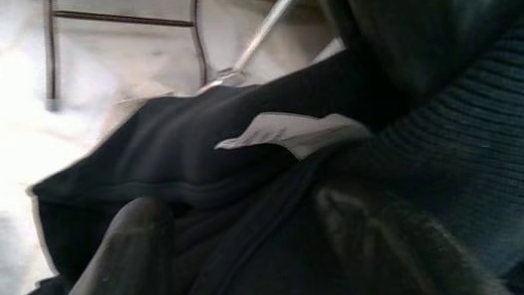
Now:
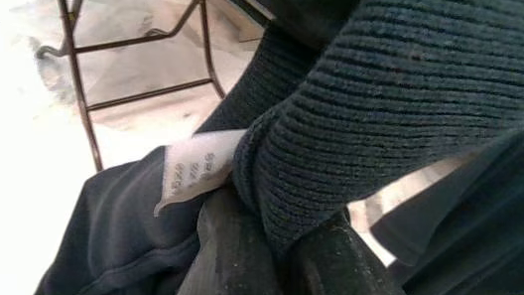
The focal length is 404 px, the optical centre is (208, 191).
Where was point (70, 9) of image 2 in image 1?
out of view
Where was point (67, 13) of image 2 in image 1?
out of view
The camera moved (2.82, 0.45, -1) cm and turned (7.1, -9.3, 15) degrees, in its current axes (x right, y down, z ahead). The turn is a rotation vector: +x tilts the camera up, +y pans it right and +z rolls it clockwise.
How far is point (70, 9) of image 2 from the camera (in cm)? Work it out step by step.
In image 1: out of view, so can't triangulate
Depth ≈ 93.1 cm
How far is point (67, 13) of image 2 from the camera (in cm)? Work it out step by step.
In image 1: out of view, so can't triangulate
Depth ≈ 92.3 cm
